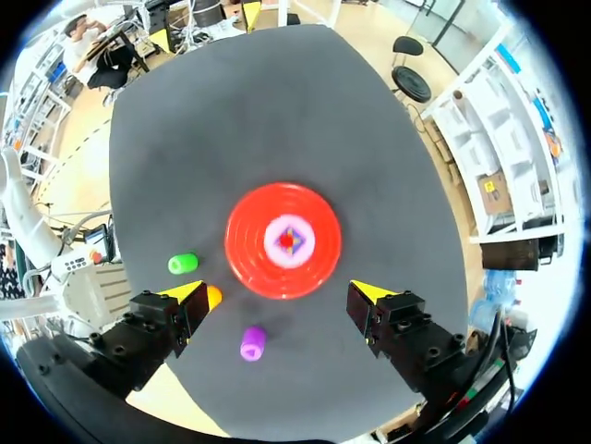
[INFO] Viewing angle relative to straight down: 7 degrees
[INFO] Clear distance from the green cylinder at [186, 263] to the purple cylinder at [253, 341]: 12.3 cm
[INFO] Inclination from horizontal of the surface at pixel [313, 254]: 3 degrees
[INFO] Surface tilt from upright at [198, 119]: 90 degrees
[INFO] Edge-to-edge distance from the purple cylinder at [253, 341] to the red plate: 6.0 cm
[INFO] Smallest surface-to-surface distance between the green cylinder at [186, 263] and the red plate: 5.2 cm
